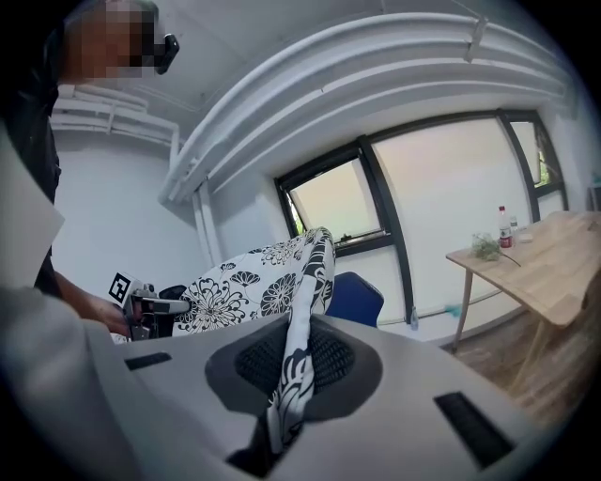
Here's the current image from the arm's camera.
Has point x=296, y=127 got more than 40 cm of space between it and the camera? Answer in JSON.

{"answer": true}

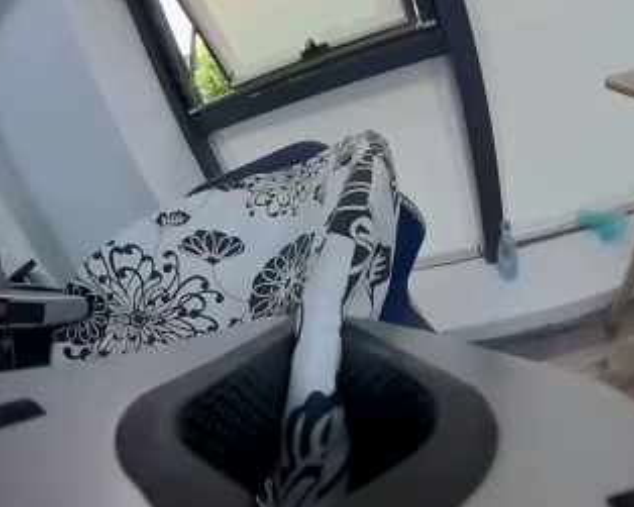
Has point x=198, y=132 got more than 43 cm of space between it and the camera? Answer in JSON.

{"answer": true}

